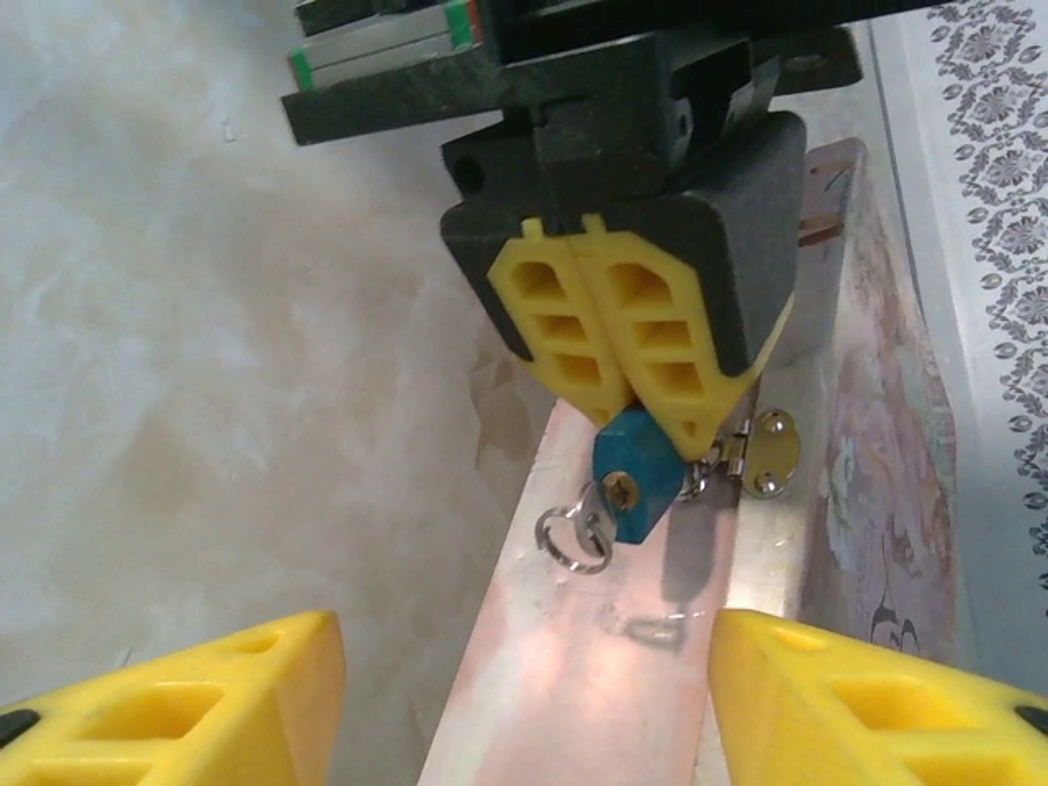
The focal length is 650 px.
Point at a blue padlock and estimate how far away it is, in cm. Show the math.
Location: (642, 472)
Opposite edges: (619, 414), (658, 520)
Span in pixels = √((658 − 619)² + (520 − 414)²) = 113 px
Actual span ≈ 2.4 cm
Depth = focal length × actual span / span in pixels = 650 × 2.4 / 113 = 13.8 cm
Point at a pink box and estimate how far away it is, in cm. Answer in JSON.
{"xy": [573, 690], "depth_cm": 14.2}
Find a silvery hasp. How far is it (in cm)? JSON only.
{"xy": [768, 454], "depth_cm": 14.6}
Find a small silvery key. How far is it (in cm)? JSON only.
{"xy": [588, 513], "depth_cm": 12.4}
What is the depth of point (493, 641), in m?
0.16
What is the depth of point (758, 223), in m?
0.10
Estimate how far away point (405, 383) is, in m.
0.22
